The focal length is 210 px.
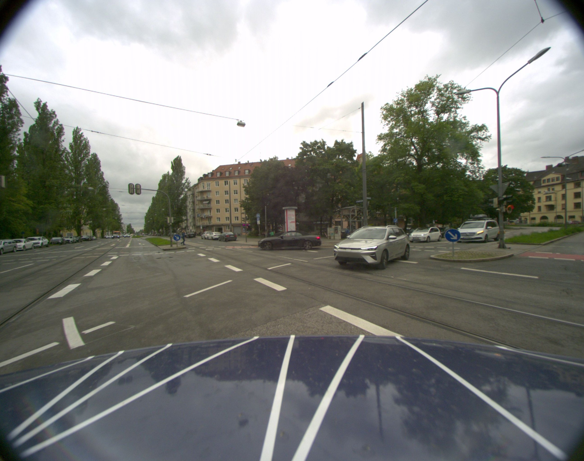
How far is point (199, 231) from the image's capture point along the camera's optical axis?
71811 millimetres

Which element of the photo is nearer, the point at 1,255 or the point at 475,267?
the point at 475,267

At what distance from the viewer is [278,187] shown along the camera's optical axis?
30.4 metres

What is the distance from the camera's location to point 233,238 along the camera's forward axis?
96.2ft

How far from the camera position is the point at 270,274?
24.3 ft

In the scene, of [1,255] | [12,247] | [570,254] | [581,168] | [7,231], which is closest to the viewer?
[570,254]

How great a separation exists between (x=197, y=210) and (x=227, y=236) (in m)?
50.7

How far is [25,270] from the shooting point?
10.3 metres

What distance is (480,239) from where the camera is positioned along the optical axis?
16.6m

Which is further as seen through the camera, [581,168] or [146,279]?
[581,168]

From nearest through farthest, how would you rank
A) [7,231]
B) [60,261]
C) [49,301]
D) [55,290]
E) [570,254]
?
[49,301], [55,290], [570,254], [60,261], [7,231]

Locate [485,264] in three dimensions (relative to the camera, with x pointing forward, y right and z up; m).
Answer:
(8.05, 7.55, -1.23)

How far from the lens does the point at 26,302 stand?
5079 millimetres

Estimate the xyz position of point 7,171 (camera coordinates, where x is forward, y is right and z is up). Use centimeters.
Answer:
(3325, -4625, 989)

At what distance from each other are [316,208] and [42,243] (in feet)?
126

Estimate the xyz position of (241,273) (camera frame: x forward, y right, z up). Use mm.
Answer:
(7842, -1980, -1550)

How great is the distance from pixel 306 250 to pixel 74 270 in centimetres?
1218

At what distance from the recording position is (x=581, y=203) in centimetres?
7065

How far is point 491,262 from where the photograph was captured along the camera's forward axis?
8317mm

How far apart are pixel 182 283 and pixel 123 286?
5.89 feet

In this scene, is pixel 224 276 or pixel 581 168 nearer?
pixel 224 276

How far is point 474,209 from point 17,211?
296 ft

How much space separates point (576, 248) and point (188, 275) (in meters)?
20.3
